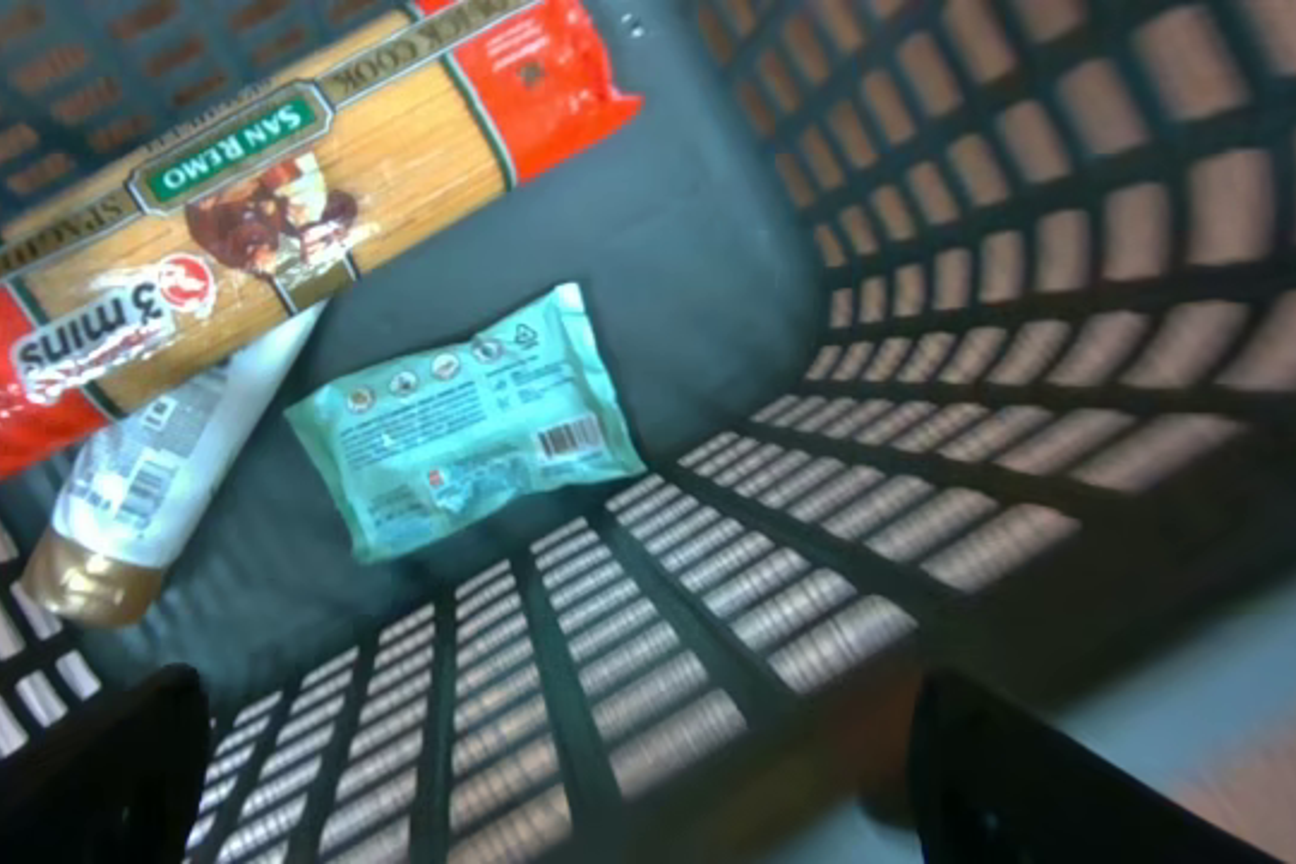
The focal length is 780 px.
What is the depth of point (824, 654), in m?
0.152
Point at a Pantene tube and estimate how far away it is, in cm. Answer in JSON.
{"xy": [152, 464], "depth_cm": 30.0}
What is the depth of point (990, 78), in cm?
22.4
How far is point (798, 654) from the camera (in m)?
0.156
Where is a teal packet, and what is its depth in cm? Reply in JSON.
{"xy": [474, 423], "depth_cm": 32.9}
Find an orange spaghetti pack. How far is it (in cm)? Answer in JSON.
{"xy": [25, 339], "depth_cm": 27.0}
